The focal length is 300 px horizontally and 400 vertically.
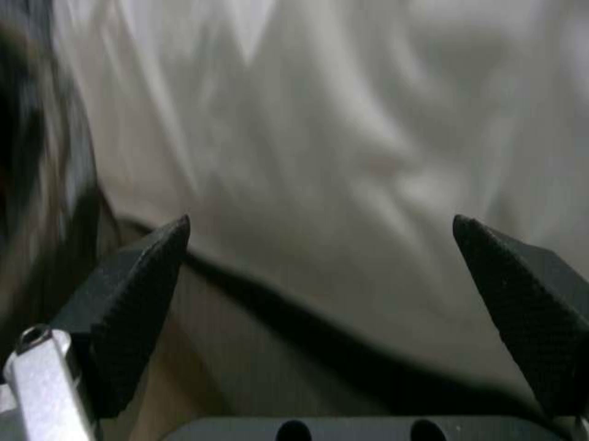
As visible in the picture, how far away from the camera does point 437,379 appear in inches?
7.87

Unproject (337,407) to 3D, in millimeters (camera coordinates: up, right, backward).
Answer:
(-112, 32, -241)

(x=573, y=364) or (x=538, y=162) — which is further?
(x=538, y=162)

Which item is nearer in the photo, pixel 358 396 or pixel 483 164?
pixel 483 164

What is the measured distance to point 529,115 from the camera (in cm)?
17.2

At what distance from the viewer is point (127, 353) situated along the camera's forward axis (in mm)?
81

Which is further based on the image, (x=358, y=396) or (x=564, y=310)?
(x=358, y=396)

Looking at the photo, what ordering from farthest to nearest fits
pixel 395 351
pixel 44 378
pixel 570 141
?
pixel 395 351
pixel 570 141
pixel 44 378

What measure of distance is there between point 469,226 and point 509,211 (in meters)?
0.087

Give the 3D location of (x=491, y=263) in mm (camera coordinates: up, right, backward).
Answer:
(-11, 64, -99)

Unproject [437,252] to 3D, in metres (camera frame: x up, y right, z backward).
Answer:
(-0.015, 0.090, -0.191)

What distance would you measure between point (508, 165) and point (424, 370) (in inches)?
4.38

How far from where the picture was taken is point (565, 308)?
7.2 centimetres

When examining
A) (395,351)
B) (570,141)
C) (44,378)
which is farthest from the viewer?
(395,351)

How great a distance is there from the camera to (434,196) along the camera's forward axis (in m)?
0.193

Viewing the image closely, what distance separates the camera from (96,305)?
7.4cm

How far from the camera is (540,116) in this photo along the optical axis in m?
0.169

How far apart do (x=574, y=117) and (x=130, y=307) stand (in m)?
0.222

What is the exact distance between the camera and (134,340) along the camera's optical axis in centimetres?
8.3

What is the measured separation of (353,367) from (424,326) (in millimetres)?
63

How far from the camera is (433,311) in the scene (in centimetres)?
19.1

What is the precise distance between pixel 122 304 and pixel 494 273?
111mm
